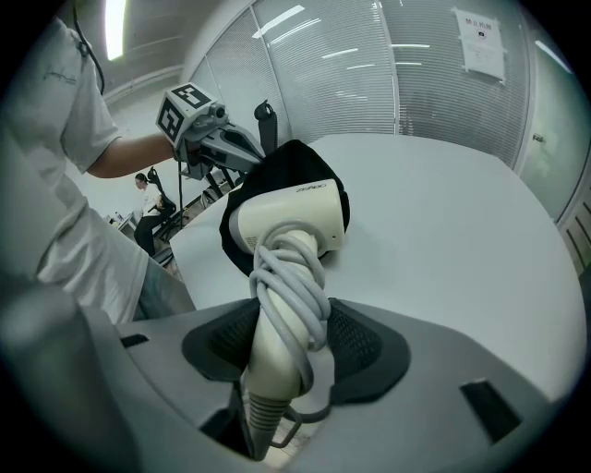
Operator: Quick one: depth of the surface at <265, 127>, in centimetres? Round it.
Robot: Roughly 118 cm.
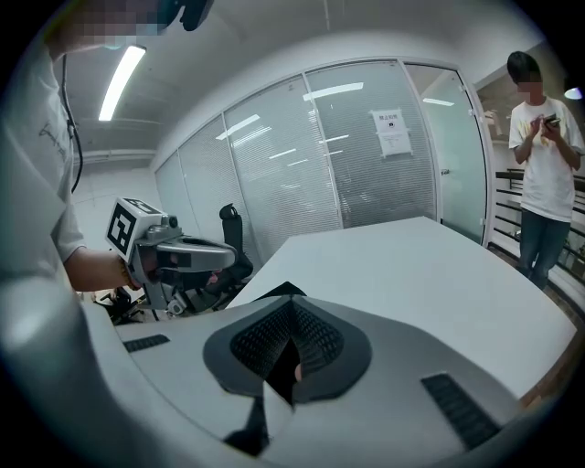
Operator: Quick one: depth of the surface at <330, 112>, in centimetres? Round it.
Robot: Roughly 109 cm.
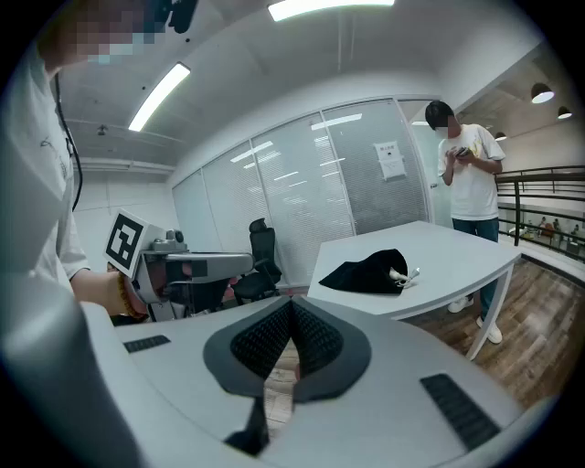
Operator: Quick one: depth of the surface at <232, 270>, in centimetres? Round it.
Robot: Roughly 15 cm.
